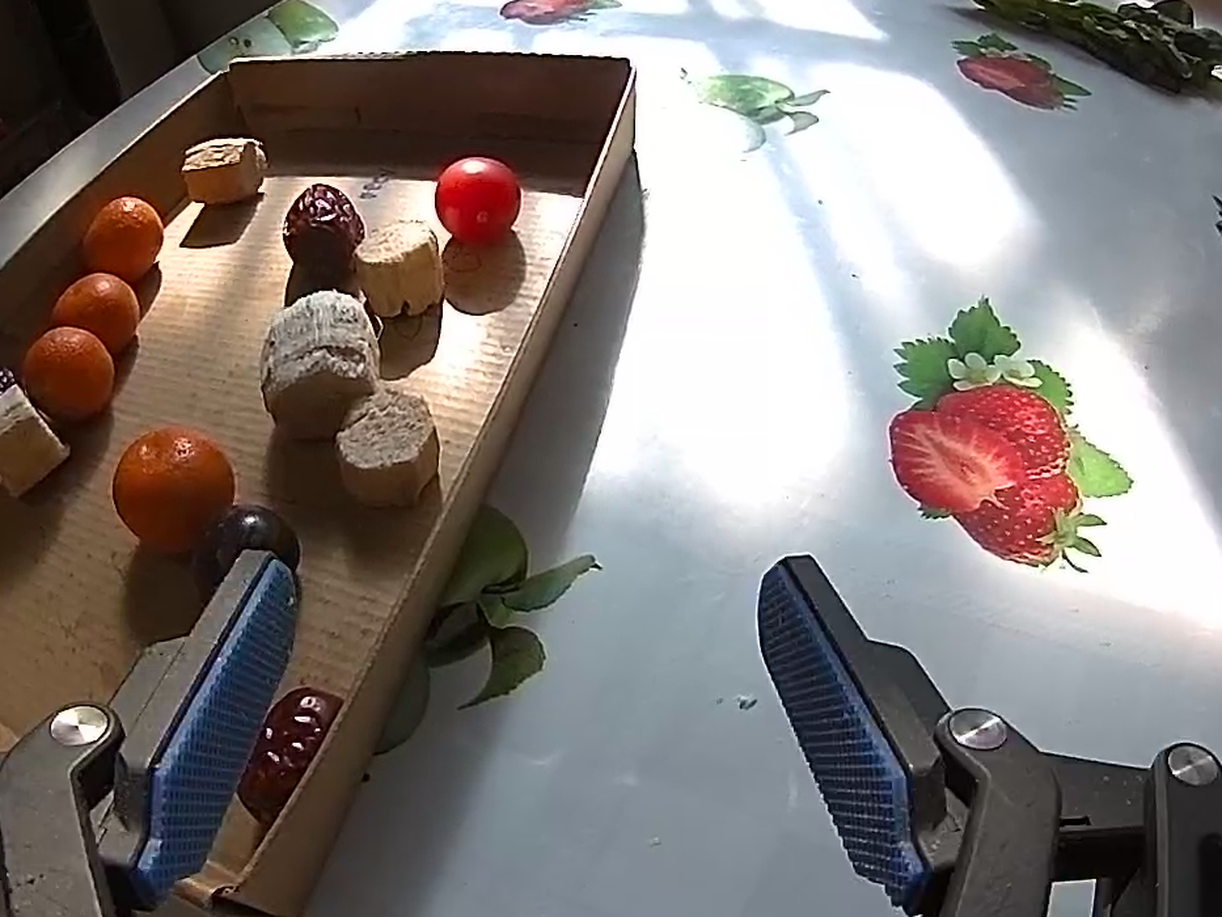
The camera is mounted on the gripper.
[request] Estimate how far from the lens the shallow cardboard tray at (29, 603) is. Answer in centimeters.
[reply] Depth: 19.1 centimeters.
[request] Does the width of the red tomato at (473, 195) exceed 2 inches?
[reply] No.
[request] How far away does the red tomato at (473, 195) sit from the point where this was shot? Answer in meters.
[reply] The depth is 0.263 meters.
